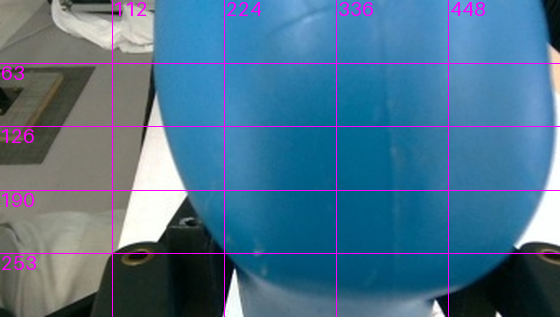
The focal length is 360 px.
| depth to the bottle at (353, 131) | 4.5 cm. |
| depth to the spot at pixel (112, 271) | 6.5 cm. |
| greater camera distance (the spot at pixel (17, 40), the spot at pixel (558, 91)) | The spot at pixel (17, 40). |
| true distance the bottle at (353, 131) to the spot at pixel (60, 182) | 141.0 cm. |
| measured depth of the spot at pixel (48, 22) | 203.7 cm. |
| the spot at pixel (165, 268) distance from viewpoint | 6.5 cm. |
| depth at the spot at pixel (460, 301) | 7.4 cm. |
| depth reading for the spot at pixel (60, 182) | 123.0 cm. |
